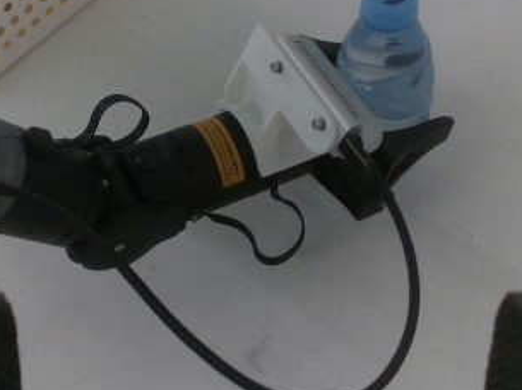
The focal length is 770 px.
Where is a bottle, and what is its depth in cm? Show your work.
Pixel: (384, 60)
Edge pixels: (336, 63), (428, 44)
Size in the image = √((428 − 336)² + (63 − 44)²) = 94 px
Actual size ≈ 5.4 cm
Distance = focal length × actual size / size in the image = 770 × 5.4 / 94 = 44.2 cm
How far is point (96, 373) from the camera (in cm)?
50.2
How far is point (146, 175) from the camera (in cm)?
42.9
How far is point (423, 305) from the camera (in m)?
0.502
